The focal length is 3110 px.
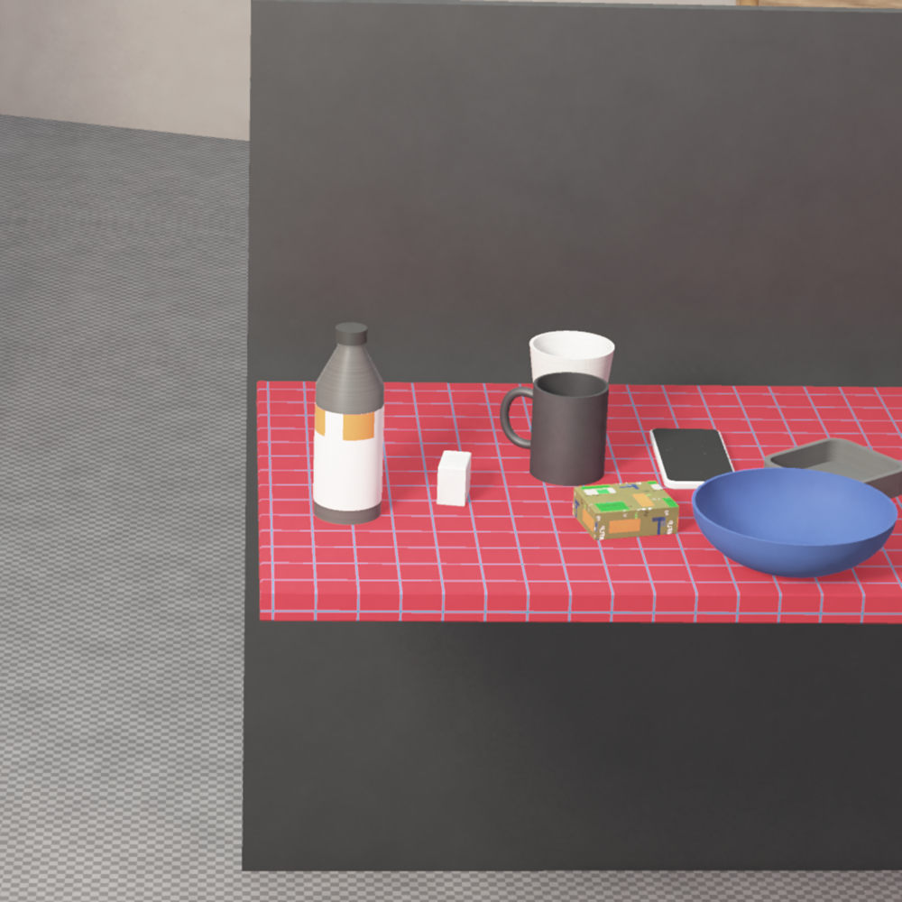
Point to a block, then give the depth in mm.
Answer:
[454,478], 3004 mm

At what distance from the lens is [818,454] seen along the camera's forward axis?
10.292 ft

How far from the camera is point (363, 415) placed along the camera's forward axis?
292.4cm

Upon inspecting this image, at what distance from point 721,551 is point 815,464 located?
304 millimetres

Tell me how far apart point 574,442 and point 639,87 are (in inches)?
19.44

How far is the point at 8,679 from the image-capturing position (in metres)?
4.136

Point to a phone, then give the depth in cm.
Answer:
[689,455], 313.8 cm

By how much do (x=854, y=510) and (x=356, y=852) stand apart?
96.5cm

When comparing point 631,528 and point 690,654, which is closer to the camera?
point 631,528

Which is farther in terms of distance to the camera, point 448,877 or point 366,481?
point 448,877

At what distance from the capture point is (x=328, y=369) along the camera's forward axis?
292.7cm

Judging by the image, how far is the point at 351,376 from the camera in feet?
9.567

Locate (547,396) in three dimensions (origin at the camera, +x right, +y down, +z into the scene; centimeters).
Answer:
(9.5, -5.3, 304.7)

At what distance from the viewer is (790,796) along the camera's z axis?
3.684 meters

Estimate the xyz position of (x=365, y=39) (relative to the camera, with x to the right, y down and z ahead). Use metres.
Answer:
(-0.091, -0.439, 3.318)

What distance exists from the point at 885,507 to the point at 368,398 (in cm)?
49.6

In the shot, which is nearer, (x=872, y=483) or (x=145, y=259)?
(x=872, y=483)

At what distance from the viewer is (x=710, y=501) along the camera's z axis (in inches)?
116.12

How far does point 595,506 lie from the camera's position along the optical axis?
2949 mm
